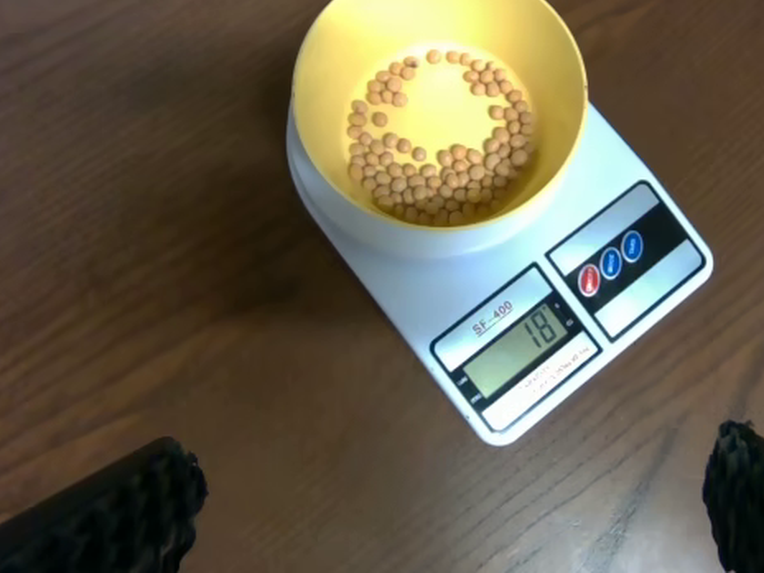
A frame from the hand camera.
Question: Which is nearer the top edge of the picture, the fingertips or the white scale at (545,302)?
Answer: The white scale at (545,302).

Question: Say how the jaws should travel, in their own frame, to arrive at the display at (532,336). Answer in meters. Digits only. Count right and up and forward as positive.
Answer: [+0.039, -0.070, +0.153]

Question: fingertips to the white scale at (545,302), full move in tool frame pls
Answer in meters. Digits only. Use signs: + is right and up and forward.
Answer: [+0.046, -0.056, +0.162]

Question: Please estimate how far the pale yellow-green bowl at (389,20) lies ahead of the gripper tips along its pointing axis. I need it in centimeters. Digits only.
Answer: 19.8

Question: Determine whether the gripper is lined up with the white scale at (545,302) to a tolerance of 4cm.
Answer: No.

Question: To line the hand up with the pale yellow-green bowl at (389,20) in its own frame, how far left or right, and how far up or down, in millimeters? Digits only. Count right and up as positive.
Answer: [-29, +70]

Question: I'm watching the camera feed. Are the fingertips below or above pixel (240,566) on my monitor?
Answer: Above.

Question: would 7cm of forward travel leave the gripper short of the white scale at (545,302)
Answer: Yes.

